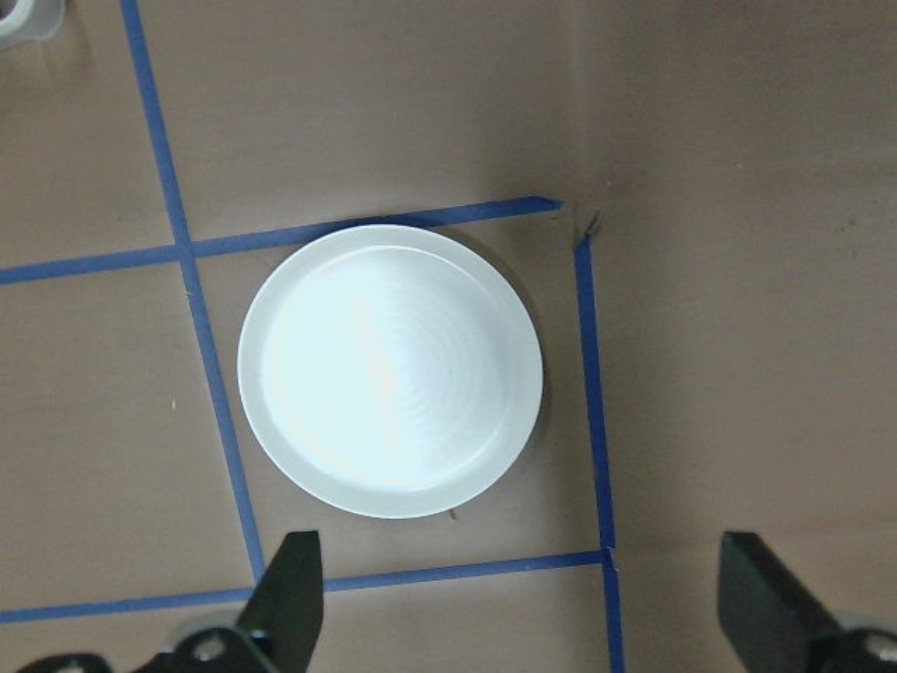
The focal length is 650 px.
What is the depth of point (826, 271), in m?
0.338
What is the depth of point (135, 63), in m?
0.330
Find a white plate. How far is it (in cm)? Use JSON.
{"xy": [390, 358], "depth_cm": 35.4}
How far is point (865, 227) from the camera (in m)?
0.333
